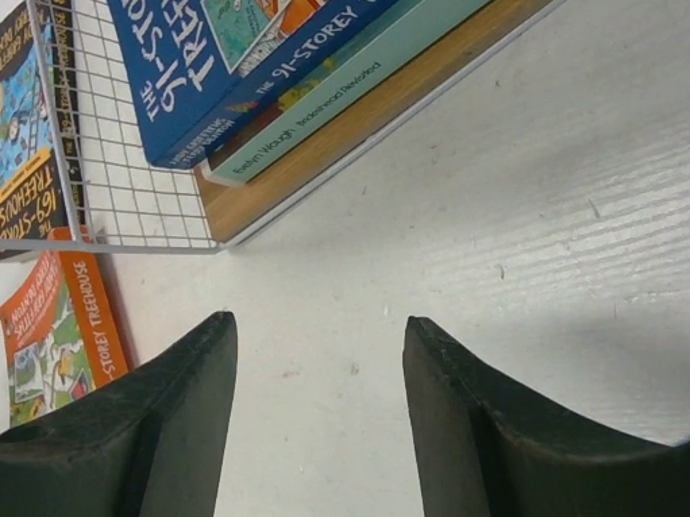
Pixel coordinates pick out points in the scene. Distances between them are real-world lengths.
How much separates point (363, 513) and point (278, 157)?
0.531ft

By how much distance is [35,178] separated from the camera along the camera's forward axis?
0.439 m

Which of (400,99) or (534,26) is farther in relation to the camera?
(400,99)

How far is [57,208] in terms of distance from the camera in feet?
1.369

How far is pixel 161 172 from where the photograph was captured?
1.183 ft

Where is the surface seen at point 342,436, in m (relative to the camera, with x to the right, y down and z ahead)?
(-0.001, 0.080, 0.265)

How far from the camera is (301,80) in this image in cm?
22.5

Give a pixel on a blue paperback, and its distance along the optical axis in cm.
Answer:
(303,0), 19.3 cm

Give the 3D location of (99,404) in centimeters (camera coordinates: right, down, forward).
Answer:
(-3.7, 2.2, 8.6)

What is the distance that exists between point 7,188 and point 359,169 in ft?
1.172

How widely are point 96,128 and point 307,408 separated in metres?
0.265

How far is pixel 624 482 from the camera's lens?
0.146 ft

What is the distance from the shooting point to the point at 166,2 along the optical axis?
0.244 m

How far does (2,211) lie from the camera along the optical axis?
1.566ft

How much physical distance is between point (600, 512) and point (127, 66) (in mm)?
271

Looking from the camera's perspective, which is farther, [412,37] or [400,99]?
[400,99]

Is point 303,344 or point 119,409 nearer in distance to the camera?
point 119,409

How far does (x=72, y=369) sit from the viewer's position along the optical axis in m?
0.388
